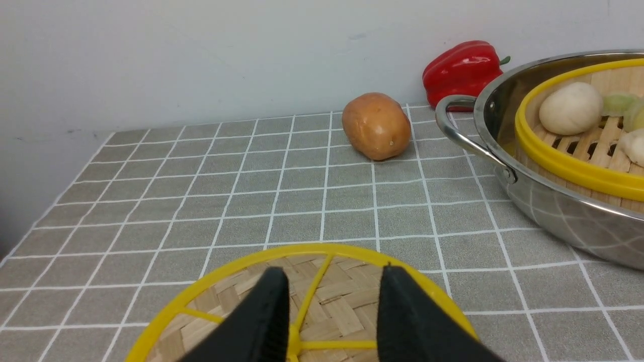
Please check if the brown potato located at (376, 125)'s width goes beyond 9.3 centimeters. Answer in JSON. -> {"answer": false}
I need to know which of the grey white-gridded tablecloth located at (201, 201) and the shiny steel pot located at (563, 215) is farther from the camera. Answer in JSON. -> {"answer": "grey white-gridded tablecloth"}
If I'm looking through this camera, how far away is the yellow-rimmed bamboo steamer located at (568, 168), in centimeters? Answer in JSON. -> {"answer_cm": 30.0}
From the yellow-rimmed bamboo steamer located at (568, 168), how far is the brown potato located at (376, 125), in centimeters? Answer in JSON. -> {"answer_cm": 17.8}
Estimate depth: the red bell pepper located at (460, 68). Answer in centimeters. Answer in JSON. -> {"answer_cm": 48.5}
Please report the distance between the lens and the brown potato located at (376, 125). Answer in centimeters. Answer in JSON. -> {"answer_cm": 43.1}
